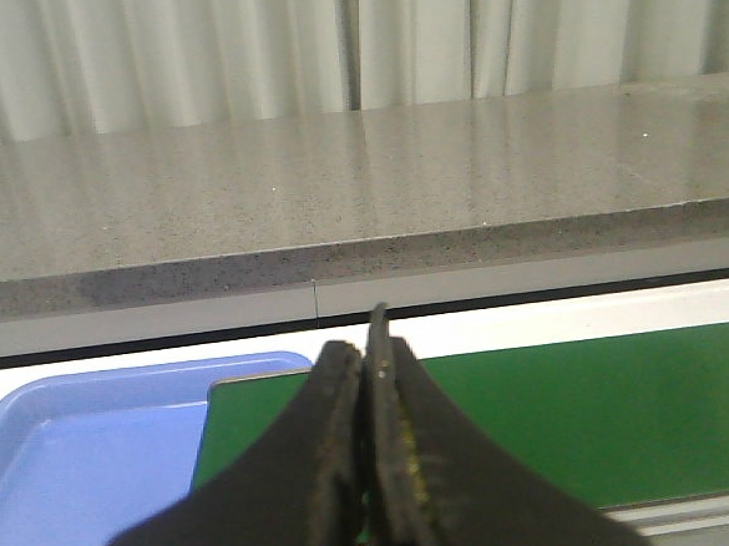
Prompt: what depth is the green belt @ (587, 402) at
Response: 40 centimetres

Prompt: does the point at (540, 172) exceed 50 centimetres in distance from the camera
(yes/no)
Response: yes

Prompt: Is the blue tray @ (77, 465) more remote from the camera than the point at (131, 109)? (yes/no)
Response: no

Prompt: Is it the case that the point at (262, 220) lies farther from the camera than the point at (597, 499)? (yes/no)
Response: yes

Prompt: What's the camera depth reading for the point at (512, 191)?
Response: 70 centimetres

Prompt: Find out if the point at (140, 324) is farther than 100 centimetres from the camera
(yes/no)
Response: no

